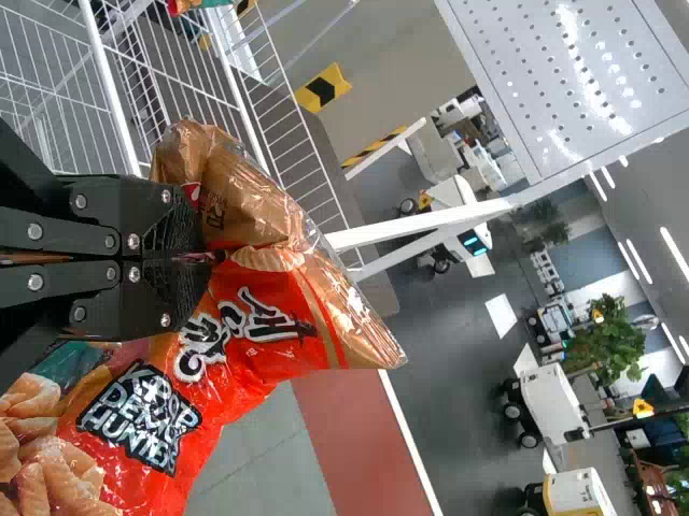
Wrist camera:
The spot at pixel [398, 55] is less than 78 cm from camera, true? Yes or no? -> No.
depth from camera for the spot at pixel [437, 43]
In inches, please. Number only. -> 71.1
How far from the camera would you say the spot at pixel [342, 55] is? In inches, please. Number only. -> 70.4
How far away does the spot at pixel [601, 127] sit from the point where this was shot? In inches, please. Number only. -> 18.8
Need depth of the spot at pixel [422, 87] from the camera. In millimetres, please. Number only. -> 2082
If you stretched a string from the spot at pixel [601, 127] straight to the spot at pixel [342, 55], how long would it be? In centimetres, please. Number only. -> 152.1
